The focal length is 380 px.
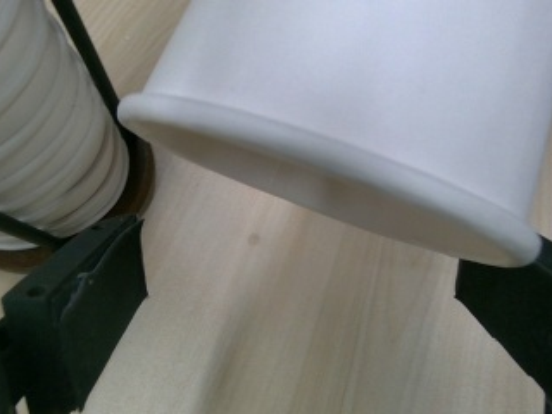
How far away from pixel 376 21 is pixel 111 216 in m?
0.158

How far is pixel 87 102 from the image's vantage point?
0.145 m

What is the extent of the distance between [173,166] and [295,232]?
0.253 ft

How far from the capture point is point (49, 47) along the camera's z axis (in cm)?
11.9

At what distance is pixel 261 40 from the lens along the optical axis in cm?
6.6

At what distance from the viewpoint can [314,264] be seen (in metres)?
0.190

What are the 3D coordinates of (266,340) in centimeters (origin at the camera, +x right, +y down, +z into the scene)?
(-0.5, 6.2, 17.4)

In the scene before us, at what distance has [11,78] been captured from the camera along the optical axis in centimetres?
10.6

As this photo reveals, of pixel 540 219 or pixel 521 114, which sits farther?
pixel 540 219

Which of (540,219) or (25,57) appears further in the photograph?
(540,219)

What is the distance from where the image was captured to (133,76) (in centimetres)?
23.0

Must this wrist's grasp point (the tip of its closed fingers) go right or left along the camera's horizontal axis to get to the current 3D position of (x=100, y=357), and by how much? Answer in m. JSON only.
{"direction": "left", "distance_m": 0.041}

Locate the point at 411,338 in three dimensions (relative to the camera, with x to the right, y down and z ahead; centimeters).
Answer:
(6.4, 6.3, 17.9)

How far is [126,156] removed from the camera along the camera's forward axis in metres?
0.185

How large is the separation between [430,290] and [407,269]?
14 mm

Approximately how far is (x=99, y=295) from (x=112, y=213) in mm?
120

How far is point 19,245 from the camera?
165 millimetres

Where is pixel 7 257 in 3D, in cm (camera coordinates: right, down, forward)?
(-12.5, 2.4, 17.0)

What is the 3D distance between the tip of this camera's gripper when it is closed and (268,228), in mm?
83

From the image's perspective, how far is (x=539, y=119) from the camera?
0.072 m

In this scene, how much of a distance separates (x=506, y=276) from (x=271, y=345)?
119 mm

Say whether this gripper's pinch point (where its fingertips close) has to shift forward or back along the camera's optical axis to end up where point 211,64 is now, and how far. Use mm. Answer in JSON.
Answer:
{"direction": "back", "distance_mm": 46}

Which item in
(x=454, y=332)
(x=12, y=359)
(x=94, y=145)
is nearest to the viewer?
(x=12, y=359)

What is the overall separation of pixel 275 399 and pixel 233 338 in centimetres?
3.2

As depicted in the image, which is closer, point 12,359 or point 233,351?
point 12,359

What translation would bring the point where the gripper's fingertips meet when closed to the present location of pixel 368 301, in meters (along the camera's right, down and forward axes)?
(0.039, 0.039, 0.071)

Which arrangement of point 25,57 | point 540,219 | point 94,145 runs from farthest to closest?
point 540,219, point 94,145, point 25,57
